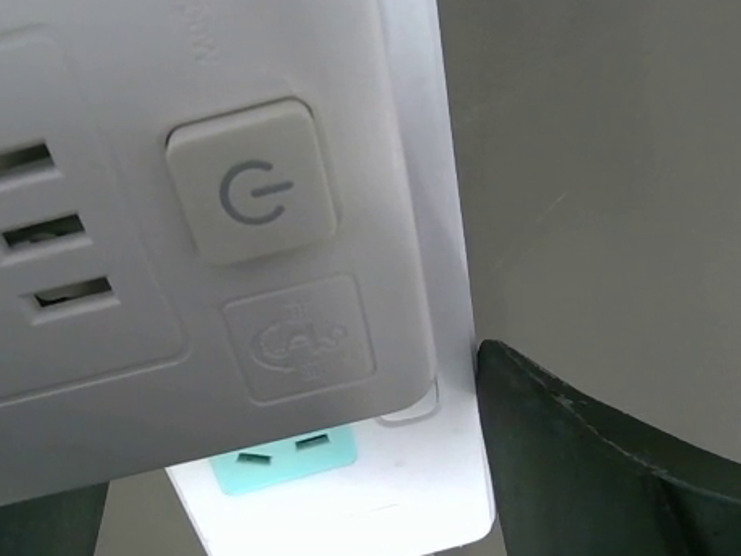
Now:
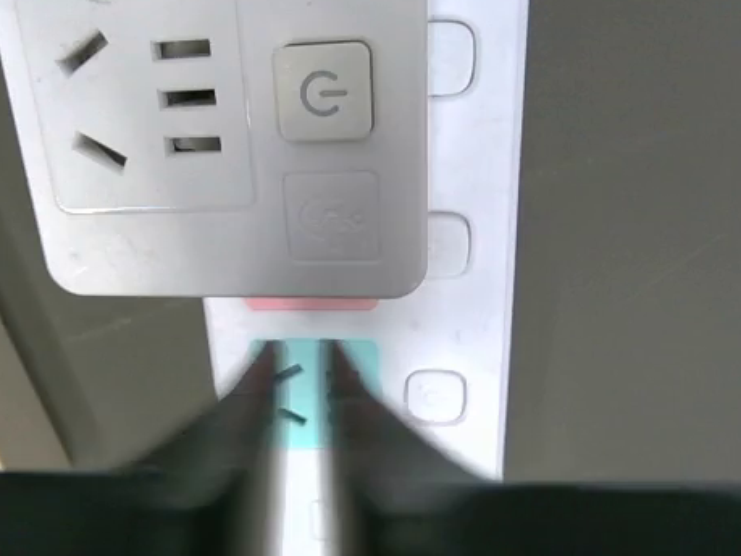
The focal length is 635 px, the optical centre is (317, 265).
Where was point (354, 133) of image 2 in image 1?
moved
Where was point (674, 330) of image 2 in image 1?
[552, 304]
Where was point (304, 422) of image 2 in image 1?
hidden
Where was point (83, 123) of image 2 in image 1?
moved
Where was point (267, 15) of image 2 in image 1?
moved
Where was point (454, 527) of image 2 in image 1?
on the gripper
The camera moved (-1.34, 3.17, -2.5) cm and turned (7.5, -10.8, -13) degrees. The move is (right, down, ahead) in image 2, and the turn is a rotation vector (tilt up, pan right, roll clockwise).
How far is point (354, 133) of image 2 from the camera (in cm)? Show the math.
In image 1: it moved, so can't triangulate
Estimated depth ≈ 8.6 cm
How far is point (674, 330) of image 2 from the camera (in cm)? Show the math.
In image 1: (552, 304)
Lens distortion: small
With the camera's turn undone = (552, 304) rotated by (-7.5, 10.8, 13) degrees = (680, 469)
Disparity in y = 469 - 330 = 139 px
Pixels from centre = 469 - 265 = 204 px
Depth = (focal length × move down - pixels from centre × move ahead) / disparity = (635 × 3.17 - 204 × (-2.5)) / 139 = (2012.95 - (-510)) / 139 = 2522.95 / 139 = 18.2 cm
